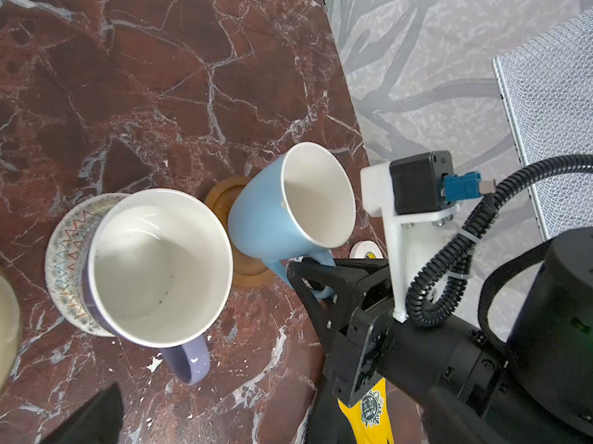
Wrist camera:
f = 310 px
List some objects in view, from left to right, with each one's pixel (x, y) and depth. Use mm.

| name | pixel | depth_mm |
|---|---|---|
| patterned round coaster | [67, 248] | 229 |
| white and purple mug | [157, 272] | 267 |
| round wooden coaster | [249, 272] | 321 |

